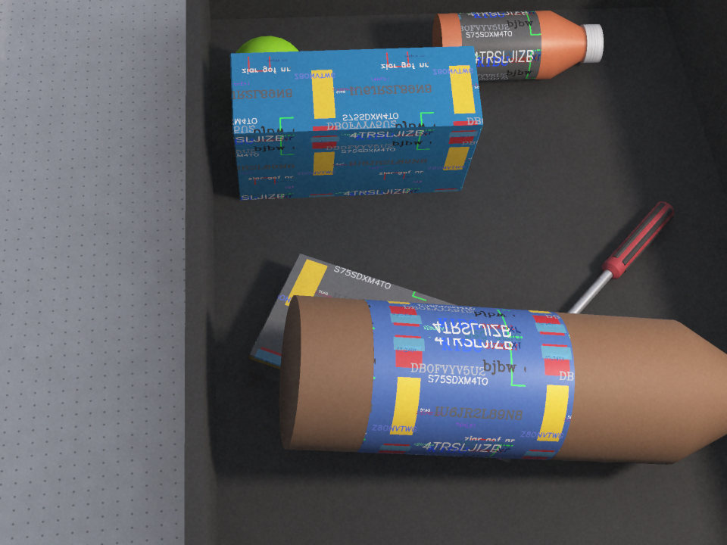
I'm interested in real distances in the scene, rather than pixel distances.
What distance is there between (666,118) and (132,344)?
44.6cm

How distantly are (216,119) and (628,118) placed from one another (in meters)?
0.320

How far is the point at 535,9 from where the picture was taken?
955 millimetres

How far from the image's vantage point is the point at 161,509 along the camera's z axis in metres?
0.700

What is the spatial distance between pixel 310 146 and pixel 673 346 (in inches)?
10.56

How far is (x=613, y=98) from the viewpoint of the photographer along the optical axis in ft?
2.964

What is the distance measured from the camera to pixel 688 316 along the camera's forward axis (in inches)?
31.15

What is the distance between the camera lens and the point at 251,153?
0.761m

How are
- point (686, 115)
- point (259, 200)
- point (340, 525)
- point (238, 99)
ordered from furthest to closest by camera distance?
point (686, 115) > point (259, 200) > point (238, 99) > point (340, 525)

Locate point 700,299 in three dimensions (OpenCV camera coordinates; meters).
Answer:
(0.237, 0.019, 0.799)

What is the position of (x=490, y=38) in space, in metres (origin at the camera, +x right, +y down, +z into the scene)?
(0.096, -0.178, 0.866)

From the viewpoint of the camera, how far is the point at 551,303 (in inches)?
31.19

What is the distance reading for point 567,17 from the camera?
0.952 meters

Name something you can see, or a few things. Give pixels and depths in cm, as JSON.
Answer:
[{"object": "bottle", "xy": [519, 42], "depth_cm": 86.8}]

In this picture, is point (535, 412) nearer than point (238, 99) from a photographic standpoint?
Yes

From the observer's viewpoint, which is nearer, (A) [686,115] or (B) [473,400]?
(B) [473,400]

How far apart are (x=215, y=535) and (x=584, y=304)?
0.968ft

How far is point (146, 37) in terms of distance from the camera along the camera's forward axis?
3.030 ft
